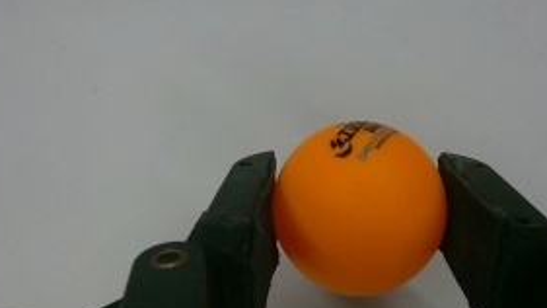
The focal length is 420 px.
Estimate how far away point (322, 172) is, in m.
0.08
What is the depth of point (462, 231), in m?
0.08
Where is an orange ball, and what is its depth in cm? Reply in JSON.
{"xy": [359, 201], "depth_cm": 7.6}
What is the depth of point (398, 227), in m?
0.08
